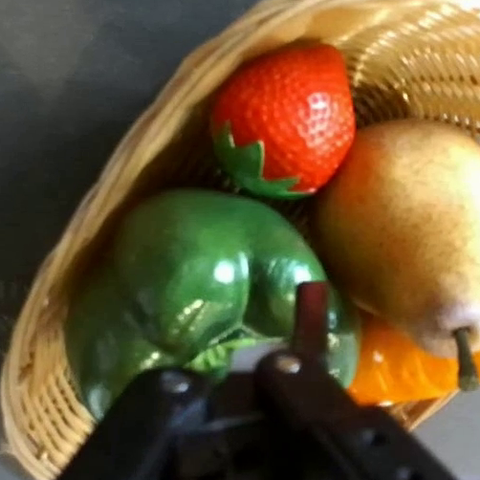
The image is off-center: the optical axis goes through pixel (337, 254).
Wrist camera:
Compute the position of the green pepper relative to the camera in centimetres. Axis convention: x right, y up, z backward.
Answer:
-3.7, -0.7, -17.8
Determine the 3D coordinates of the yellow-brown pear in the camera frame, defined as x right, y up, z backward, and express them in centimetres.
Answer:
2.5, 0.8, -19.8
